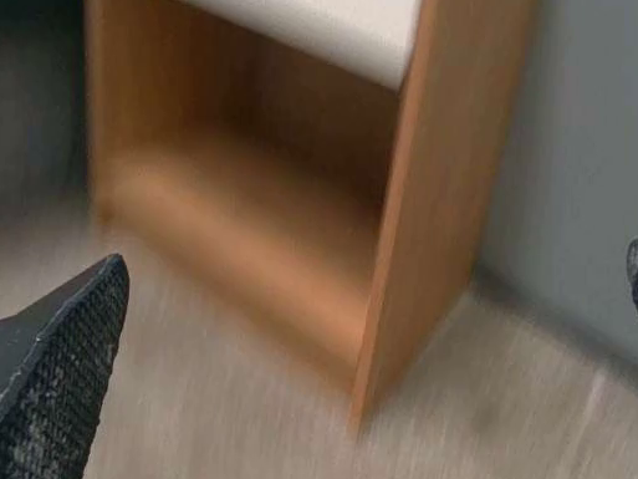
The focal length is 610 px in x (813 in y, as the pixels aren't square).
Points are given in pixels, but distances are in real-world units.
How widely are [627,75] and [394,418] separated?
1.156 ft

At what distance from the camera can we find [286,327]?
0.536 meters

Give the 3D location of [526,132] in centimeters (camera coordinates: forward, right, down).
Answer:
(66.1, 22.8, -8.8)

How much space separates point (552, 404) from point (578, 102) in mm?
245

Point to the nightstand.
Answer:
(287, 154)

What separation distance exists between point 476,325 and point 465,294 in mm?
56

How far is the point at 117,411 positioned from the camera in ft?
1.503

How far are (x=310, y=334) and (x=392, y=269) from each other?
0.098 metres

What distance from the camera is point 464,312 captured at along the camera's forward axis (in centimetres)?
64.1

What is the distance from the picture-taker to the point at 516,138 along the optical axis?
2.185 ft

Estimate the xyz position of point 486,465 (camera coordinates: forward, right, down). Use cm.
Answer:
(45.9, 12.9, 13.0)

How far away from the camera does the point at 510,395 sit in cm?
53.4

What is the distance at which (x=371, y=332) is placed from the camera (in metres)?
0.466

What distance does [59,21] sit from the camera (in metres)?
0.686

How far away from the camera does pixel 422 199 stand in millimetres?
481
